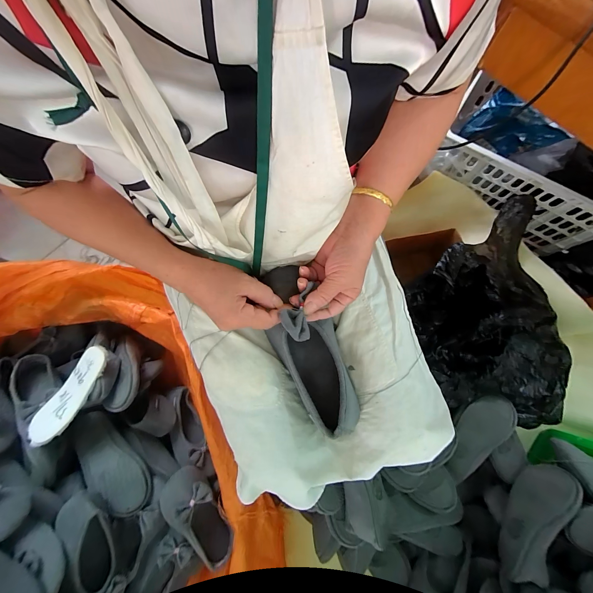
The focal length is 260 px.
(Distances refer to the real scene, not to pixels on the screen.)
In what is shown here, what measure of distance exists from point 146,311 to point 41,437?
0.31 meters

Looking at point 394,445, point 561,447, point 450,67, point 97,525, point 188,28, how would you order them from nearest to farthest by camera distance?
point 188,28, point 450,67, point 394,445, point 97,525, point 561,447

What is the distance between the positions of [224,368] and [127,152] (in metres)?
0.26

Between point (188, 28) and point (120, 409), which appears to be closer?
point (188, 28)

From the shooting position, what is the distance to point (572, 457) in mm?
540

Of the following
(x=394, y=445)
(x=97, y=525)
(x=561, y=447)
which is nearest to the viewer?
(x=394, y=445)

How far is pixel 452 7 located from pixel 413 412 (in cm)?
37.1

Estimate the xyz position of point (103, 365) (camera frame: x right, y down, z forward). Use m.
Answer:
(-0.420, 0.150, 0.562)

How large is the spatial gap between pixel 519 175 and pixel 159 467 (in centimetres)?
112.4

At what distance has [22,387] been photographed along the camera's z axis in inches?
23.69

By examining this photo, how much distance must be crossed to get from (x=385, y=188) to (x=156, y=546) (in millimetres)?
846

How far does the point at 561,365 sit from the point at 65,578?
1085mm

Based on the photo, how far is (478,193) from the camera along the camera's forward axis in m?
0.73

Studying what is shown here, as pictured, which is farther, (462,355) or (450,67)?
(462,355)

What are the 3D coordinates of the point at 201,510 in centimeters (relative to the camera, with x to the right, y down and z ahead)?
(-23.4, 52.6, 63.5)

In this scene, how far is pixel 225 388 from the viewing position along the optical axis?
13.50 inches

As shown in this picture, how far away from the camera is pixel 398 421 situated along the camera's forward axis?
330 mm

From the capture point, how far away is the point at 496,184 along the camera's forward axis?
687mm

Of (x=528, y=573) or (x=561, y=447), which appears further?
(x=561, y=447)

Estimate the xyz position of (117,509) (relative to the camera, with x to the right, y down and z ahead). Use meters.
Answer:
(-0.371, 0.441, 0.534)

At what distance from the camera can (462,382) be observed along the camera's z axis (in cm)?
62.8

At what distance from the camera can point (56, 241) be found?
1.09 metres

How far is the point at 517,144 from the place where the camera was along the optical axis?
63.6 centimetres
